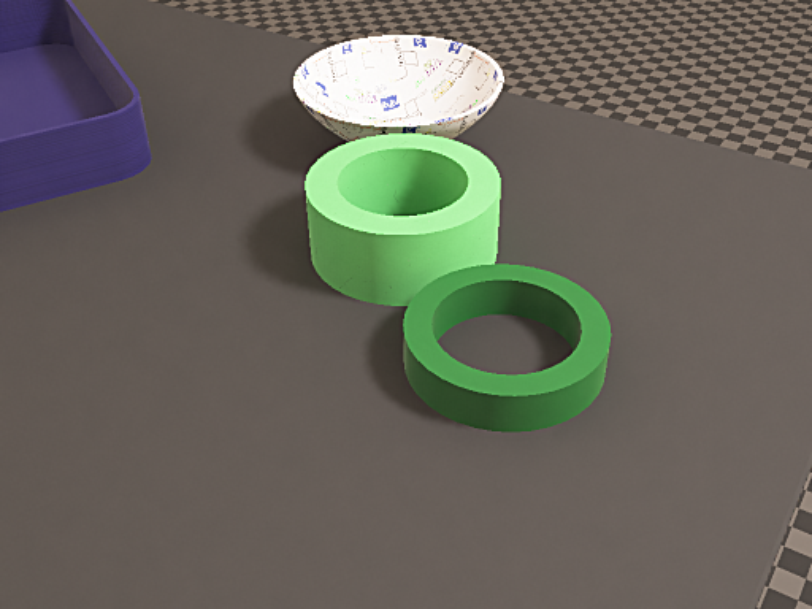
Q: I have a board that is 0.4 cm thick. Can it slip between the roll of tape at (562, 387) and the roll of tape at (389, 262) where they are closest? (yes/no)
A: Yes.
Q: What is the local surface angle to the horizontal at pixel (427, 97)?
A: 41 deg.
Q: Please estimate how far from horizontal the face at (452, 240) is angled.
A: 90 deg.
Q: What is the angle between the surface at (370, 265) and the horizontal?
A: 90 deg.
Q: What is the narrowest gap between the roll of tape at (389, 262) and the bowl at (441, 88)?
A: 1.0 cm.
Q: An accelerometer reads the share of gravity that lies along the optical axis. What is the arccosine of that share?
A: 52 deg.
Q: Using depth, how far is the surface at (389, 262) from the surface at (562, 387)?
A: 12.5 cm.
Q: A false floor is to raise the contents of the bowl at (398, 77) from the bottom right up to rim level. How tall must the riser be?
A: 4.4 cm.
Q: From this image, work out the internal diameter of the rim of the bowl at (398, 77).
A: 13.8 cm.
